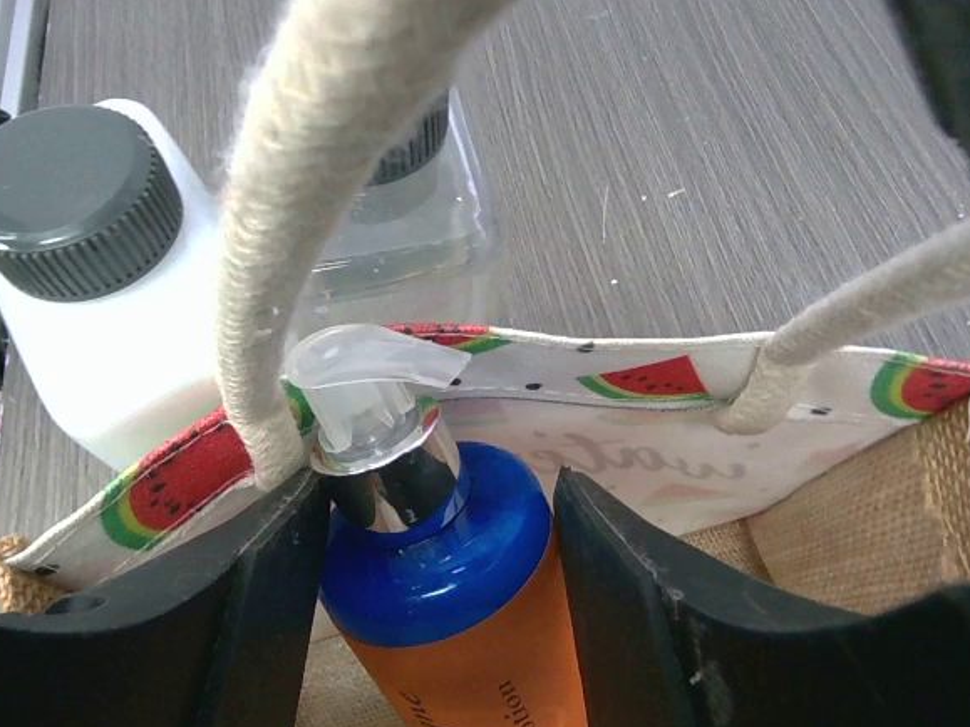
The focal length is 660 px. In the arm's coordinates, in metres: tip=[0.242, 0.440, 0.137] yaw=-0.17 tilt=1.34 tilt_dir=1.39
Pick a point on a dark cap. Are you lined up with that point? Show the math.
Dark cap: at (66, 196)
Where the gripper would land if it went straight down: (440, 485)
Gap right in the image ~ -0.066 m
Gap up in the image ~ 0.029 m
Image right, in the arm's axes = (cos(yaw), sin(yaw)) = (cos(-0.17), sin(-0.17)) = (0.986, -0.169)
Image up, in the arm's axes = (-sin(yaw), cos(yaw)) = (0.169, 0.986)
Move = gap right * image right + gap up * image up = -0.066 * (0.986, -0.169) + 0.029 * (0.169, 0.986) = (-0.060, 0.040) m
Goal = tip + move = (0.242, 0.440) + (-0.060, 0.040) = (0.182, 0.480) m
Distance to move = sqrt((-0.060)**2 + 0.040**2) = 0.072 m
Lined up (within 0.02 m)? 0.072 >= 0.02, so no
